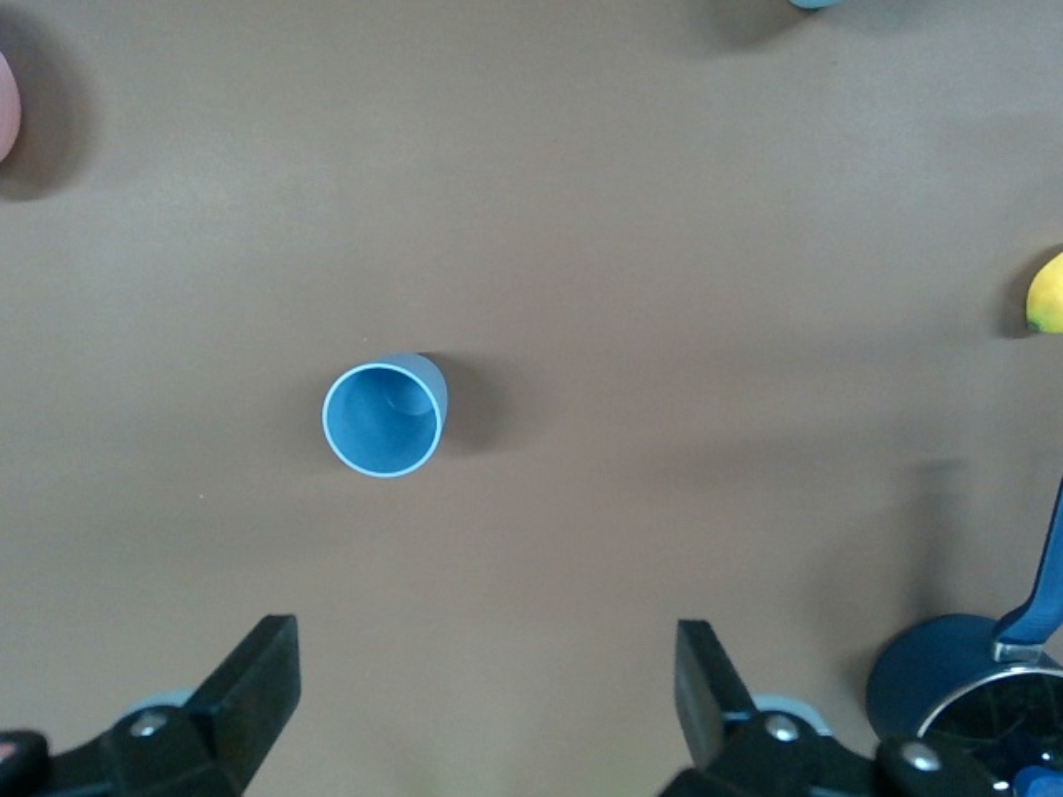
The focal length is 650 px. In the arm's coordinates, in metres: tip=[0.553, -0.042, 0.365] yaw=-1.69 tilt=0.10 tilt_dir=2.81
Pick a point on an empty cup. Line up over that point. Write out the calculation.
Empty cup: at (382, 417)
Spot straight below the gripper: (527, 377)
Offset right in the image ≈ -0.115 m
Offset up in the image ≈ -0.027 m
Image right, in the arm's axes = (cos(yaw), sin(yaw)) = (cos(-1.69), sin(-1.69)) = (-0.119, -0.993)
Image up, in the arm's axes = (-sin(yaw), cos(yaw)) = (0.993, -0.119)
Move = offset right × image right + offset up × image up = -0.115 × (-0.119, -0.993) + (-0.027) × (0.993, -0.119) = (-0.013, 0.117) m
Goal = tip + move = (0.553, -0.042) + (-0.013, 0.117) = (0.540, 0.075) m
Length of the move = √((-0.013)² + 0.117²) = 0.118 m
Lined up before moving (within 0.02 m)? 0.118 ≥ 0.02, so no
